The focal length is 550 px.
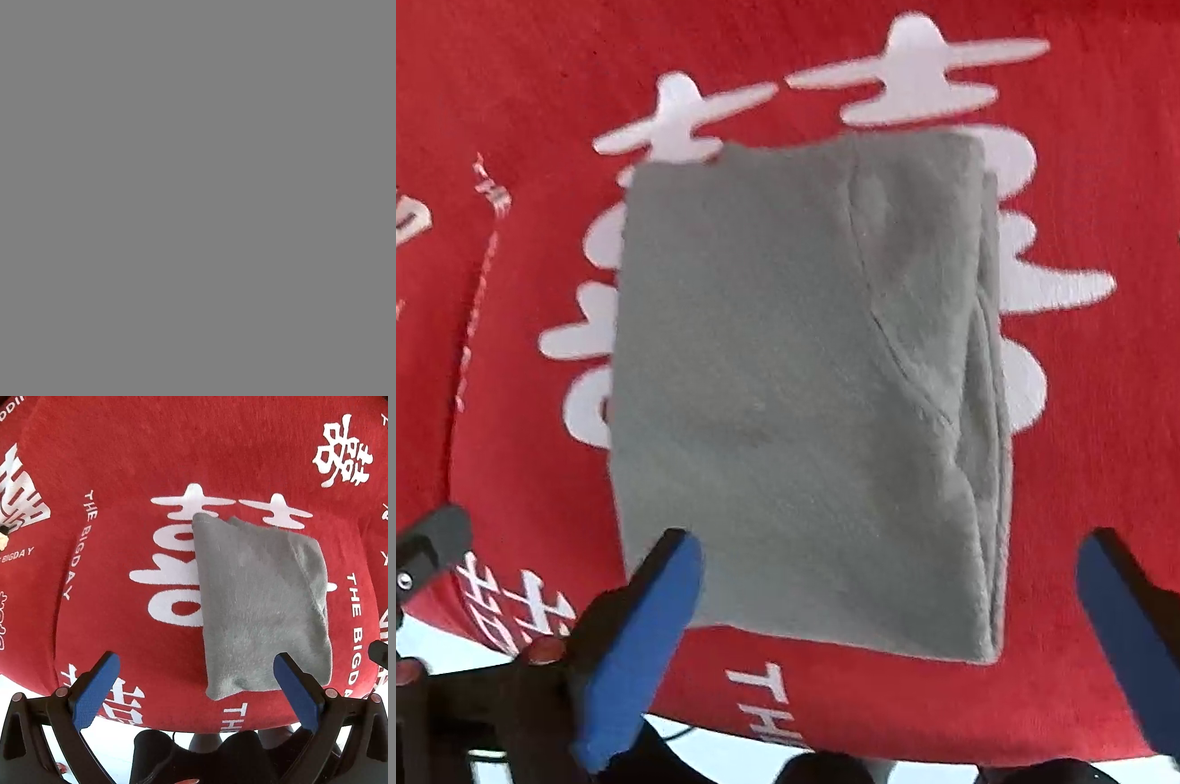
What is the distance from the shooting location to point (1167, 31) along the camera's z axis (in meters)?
0.261

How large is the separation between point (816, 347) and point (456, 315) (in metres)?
0.487

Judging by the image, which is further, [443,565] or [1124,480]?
[1124,480]

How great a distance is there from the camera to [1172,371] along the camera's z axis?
9.07 inches

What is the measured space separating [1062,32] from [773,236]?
0.860ft

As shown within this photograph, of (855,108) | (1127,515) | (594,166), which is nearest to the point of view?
(1127,515)

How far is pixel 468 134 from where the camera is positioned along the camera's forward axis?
18.16 inches

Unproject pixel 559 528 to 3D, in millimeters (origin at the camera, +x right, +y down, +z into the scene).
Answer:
(-177, 102, 386)

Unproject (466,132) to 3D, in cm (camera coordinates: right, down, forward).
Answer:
(-34.9, -26.2, 45.8)

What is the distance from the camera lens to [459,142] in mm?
471

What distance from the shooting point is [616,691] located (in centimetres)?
8.1

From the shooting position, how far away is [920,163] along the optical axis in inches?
10.02

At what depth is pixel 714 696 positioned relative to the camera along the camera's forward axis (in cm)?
33.6

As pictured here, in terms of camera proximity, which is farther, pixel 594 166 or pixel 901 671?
pixel 594 166

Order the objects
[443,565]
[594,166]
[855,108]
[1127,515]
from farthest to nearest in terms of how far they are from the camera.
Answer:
1. [594,166]
2. [855,108]
3. [1127,515]
4. [443,565]

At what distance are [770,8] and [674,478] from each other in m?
0.327

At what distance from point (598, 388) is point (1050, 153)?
1.113ft

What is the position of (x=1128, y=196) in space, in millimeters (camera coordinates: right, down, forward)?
(191, -114, 256)

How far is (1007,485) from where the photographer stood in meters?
0.236

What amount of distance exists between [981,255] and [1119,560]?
0.198m

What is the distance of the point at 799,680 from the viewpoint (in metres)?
0.303

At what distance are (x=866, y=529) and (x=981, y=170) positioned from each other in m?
0.184

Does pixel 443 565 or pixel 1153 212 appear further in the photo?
pixel 1153 212
